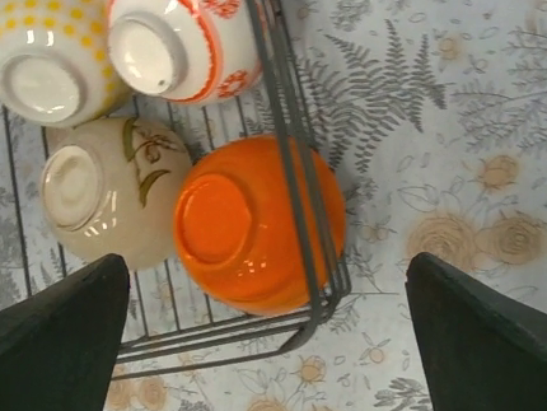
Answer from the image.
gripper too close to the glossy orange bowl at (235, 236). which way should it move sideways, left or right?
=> right
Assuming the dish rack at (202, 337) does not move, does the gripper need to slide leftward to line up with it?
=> yes
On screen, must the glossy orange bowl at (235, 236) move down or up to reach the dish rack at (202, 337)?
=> down
